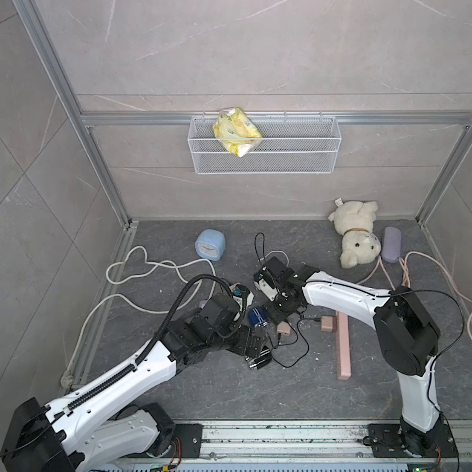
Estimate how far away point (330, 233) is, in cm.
119.3
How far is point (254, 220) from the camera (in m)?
1.241
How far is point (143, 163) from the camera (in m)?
1.079
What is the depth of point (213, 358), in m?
0.888
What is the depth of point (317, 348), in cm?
90.1
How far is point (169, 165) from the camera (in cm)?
109.4
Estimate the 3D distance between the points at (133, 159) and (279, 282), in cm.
69.3
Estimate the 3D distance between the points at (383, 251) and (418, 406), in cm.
59.1
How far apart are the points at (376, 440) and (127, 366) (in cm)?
62.3
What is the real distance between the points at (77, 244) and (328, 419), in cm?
87.6
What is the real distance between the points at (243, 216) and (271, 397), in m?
0.691
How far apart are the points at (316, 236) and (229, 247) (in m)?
0.332
